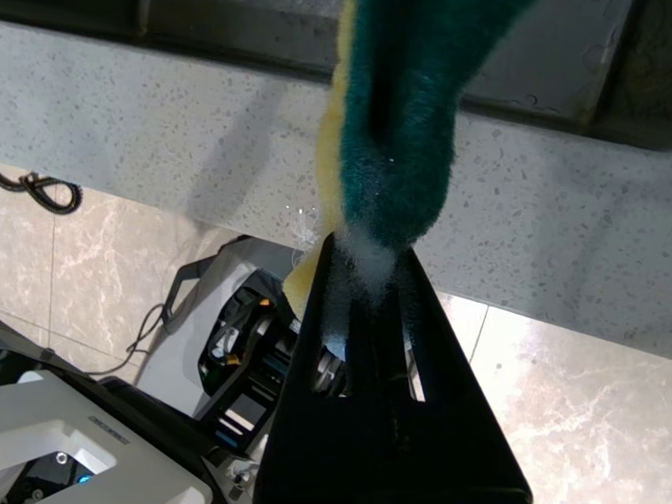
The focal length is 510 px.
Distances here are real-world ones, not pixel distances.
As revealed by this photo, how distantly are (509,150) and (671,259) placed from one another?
0.321 feet

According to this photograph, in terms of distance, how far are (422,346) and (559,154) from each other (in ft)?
0.708

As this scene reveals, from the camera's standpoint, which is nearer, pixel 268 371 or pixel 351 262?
pixel 351 262

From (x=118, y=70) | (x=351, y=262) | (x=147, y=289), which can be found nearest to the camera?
(x=351, y=262)

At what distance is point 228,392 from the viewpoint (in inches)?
40.93

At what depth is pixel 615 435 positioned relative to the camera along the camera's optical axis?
113.3cm

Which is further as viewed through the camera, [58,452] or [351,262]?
[58,452]

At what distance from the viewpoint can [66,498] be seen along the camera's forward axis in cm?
31.0

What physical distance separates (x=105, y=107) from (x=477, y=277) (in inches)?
10.63

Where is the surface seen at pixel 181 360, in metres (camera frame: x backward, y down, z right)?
(-1.163, 0.253, -0.360)

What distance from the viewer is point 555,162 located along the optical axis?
0.273 metres

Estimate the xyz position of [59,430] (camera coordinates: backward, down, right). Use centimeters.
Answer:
(-39.4, 14.3, -22.1)

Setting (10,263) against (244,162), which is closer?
(244,162)

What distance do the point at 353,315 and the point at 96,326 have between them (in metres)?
1.591

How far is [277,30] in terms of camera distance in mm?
520

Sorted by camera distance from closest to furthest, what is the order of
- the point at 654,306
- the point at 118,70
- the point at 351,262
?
the point at 351,262
the point at 654,306
the point at 118,70

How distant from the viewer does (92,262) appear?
146.0 centimetres

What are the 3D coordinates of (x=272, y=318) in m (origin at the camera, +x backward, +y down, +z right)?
(-1.098, 0.144, -0.139)

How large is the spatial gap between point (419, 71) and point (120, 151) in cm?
31.0

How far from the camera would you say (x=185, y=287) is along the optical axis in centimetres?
116.1

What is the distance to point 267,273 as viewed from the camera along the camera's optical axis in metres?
1.080

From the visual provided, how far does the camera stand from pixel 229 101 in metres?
0.320

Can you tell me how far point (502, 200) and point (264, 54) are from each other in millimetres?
343
